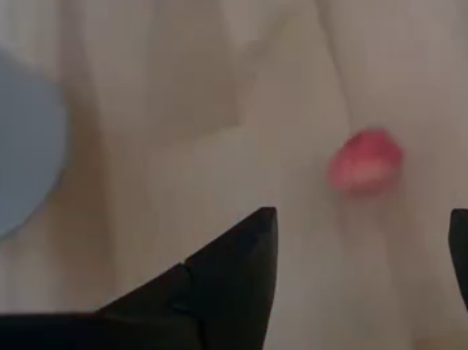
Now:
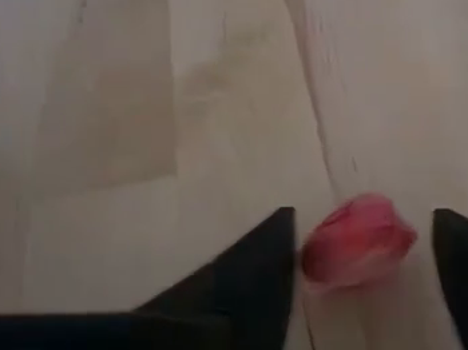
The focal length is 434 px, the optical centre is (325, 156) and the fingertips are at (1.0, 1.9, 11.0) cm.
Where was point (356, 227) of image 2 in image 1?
[363, 151]
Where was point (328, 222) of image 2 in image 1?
[344, 148]
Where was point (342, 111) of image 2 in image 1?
[356, 68]
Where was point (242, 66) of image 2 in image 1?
[280, 40]
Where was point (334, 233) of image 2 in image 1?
[348, 155]
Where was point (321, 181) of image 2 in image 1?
[342, 120]
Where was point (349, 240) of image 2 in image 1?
[359, 159]
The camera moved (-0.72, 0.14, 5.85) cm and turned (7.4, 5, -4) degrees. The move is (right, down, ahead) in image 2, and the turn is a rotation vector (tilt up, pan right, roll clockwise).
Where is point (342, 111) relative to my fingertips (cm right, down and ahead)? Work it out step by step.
Match in image 1: (356, 68)
Lens distortion: small
With the camera's turn undone = (356, 68) rotated by (-7.4, -5, 4) degrees = (322, 126)
Parallax in x = 322 − 342 = -20 px
Pixels from centre = 322 − 325 = -3 px
Depth = (focal length × move right − pixels from centre × move ahead) / parallax = (434 × (-0.72) − (-3) × 5.85) / (-20) = (-312.48 − (-17.55)) / (-20) = -294.93 / (-20) = 14.7 cm
Right of the camera = (x − centre x) × depth / focal length = (342 − 325) × 14.7 / 434 = 0.6 cm
Down from the camera = (y − centre y) × depth / focal length = (111 − 156) × 14.7 / 434 = -1.5 cm
From the fingertips = (right, down, depth) − fingertips = (0.6, -1.5, 14.7) − (1.0, 1.9, 11.0) = (-0.4, -3.4, 3.7) cm
Is that point where the fingertips would close? no
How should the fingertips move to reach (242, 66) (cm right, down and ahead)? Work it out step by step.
Match in image 1: (280, 40)
Lens distortion: small
With the camera's turn undone = (280, 40) rotated by (-7.4, -5, 4) degrees = (249, 93)
Parallax in y = 93 − 66 = 27 px
Pixels from centre = 93 − 156 = -63 px
Depth = (focal length × move down − pixels from centre × move ahead) / parallax = (434 × 0.14 − (-63) × 5.85) / 27 = (60.76 − (-368.55)) / 27 = 429.31 / 27 = 15.9 cm
Right of the camera = (x − centre x) × depth / focal length = (242 − 325) × 15.9 / 434 = -3.0 cm
Down from the camera = (y − centre y) × depth / focal length = (66 − 156) × 15.9 / 434 = -3.3 cm
From the fingertips = (right, down, depth) − fingertips = (-3.0, -3.3, 15.9) − (1.0, 1.9, 11.0) = (-4.0, -5.2, 4.9) cm
Is that point where the fingertips would close? no
